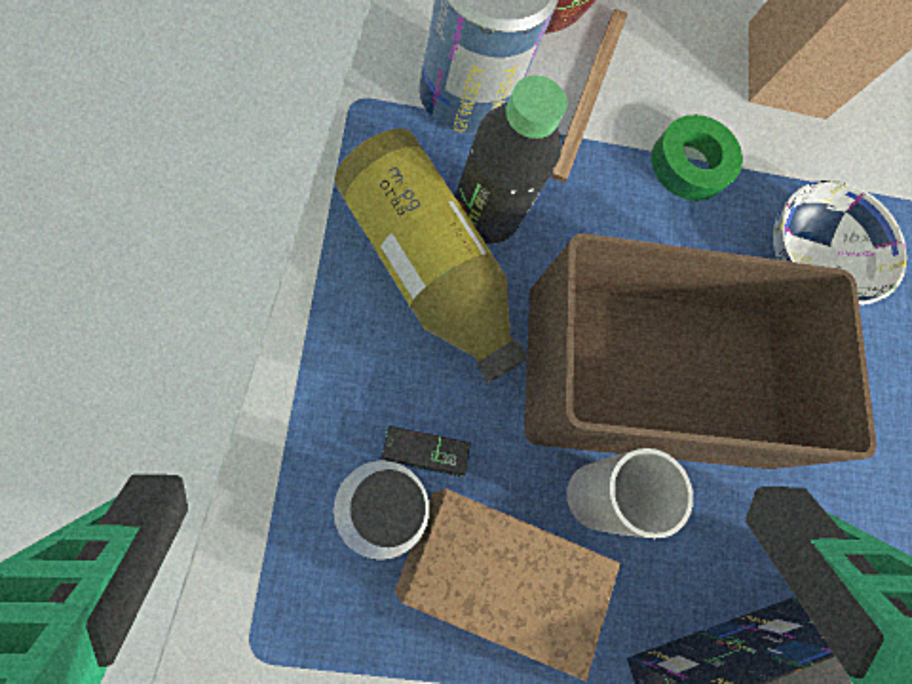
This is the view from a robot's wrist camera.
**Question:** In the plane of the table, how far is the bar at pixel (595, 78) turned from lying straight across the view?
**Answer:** 69°

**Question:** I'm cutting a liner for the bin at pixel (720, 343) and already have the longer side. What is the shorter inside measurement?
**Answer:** 4 in

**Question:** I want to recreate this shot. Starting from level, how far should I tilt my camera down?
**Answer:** 71°

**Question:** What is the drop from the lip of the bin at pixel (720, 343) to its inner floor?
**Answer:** 3 in

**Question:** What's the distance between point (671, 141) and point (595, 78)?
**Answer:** 3 in

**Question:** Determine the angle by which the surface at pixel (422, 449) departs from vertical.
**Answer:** 90°

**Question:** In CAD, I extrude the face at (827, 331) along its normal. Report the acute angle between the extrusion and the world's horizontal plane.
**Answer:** 0°

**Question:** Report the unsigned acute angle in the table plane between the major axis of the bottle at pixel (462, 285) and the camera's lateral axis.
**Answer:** 58°

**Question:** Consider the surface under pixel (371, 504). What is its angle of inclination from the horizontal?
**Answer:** 0°

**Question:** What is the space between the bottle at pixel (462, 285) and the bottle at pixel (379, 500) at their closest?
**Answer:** 3 in

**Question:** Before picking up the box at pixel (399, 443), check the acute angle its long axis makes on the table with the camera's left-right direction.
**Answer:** 10°

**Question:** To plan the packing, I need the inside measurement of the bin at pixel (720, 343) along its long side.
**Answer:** 7 in

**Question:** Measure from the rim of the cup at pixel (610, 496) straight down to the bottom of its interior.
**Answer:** 3 in

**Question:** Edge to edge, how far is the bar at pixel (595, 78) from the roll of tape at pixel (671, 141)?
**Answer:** 2 in

